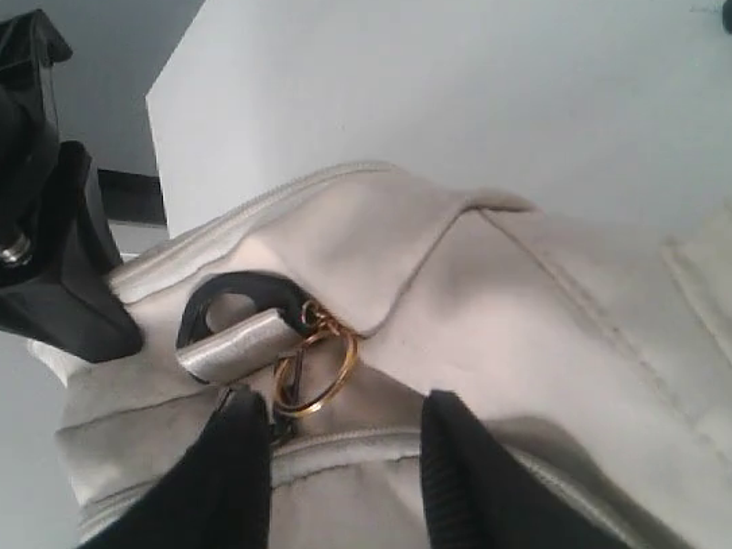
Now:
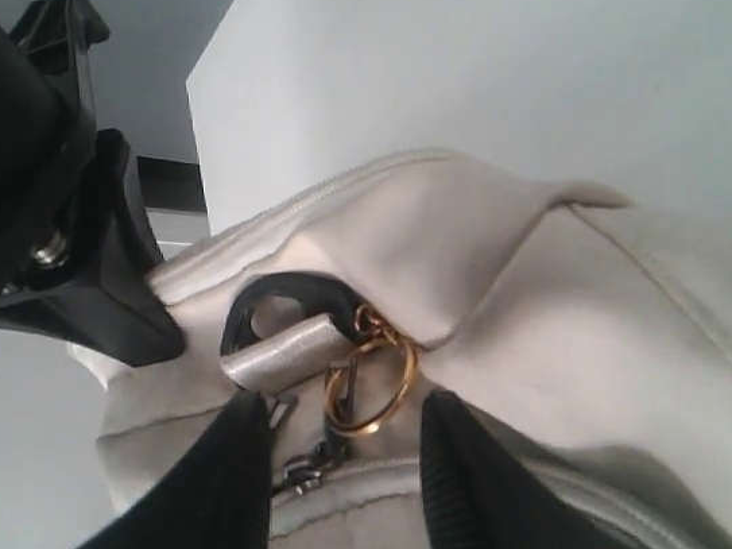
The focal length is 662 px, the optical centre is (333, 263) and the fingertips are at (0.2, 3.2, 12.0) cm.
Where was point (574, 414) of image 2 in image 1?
[490, 389]
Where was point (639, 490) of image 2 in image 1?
[547, 454]
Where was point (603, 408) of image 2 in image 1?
[513, 383]
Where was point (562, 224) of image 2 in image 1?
[473, 225]
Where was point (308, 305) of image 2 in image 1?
[258, 301]
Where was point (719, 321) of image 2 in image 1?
[599, 304]
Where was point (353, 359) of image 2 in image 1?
[299, 349]
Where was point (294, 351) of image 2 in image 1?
[245, 343]
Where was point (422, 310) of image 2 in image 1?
[359, 303]
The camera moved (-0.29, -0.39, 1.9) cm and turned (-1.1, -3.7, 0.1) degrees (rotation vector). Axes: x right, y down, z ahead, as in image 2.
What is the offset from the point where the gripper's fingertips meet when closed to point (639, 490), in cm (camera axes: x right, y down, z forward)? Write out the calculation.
In image 1: (547, 454)
Lens distortion: small
Corrected for the turn = (547, 454) rotated by (1.1, 3.7, -0.1) degrees = (594, 444)
Shift in y = 444 - 490 = -46 px
Pixels from centre = 444 - 263 = 181 px
Depth = (focal length * move down - pixels from centre * move ahead) / shift = (662 * (-0.39) - 181 * 1.9) / (-46) = (-258.18 - 343.9) / (-46) = -602.08 / (-46) = 13.1 cm
Right of the camera = (x - centre x) * depth / focal length = (639 - 333) * 13.1 / 662 = 6.1 cm
Down from the camera = (y - centre y) * depth / focal length = (490 - 263) * 13.1 / 662 = 4.5 cm
From the fingertips = (right, down, depth) - fingertips = (6.1, 4.5, 13.1) - (0.2, 3.2, 12.0) = (5.9, 1.3, 1.1) cm
Would the fingertips close on that exact spot? no
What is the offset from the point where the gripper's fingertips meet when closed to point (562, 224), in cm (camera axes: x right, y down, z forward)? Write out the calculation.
In image 1: (473, 225)
Lens distortion: small
Corrected for the turn = (473, 225) rotated by (1.1, 3.7, -0.1) degrees = (518, 211)
Shift in x = 518 - 562 = -44 px
Pixels from centre = 518 - 333 = 185 px
Depth = (focal length * move right - pixels from centre * move ahead) / shift = (662 * (-0.29) - 185 * 1.9) / (-44) = (-191.98 - 351.5) / (-44) = -543.48 / (-44) = 12.4 cm
Right of the camera = (x - centre x) * depth / focal length = (562 - 333) * 12.4 / 662 = 4.3 cm
Down from the camera = (y - centre y) * depth / focal length = (224 - 263) * 12.4 / 662 = -0.7 cm
From the fingertips = (right, down, depth) - fingertips = (4.3, -0.7, 12.4) - (0.2, 3.2, 12.0) = (4.1, -3.9, 0.4) cm
Would the fingertips close on that exact spot? no
